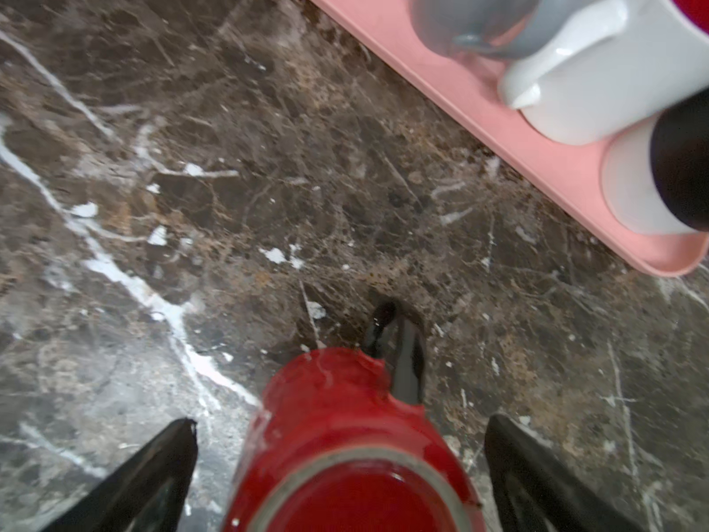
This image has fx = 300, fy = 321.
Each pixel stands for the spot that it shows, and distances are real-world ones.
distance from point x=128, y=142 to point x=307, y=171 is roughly 0.098 metres
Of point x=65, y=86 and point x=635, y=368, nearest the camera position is point x=65, y=86.
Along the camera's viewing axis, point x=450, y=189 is 0.190 metres out.
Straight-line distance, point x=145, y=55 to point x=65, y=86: 0.044 metres.
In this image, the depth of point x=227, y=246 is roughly 0.163 metres.
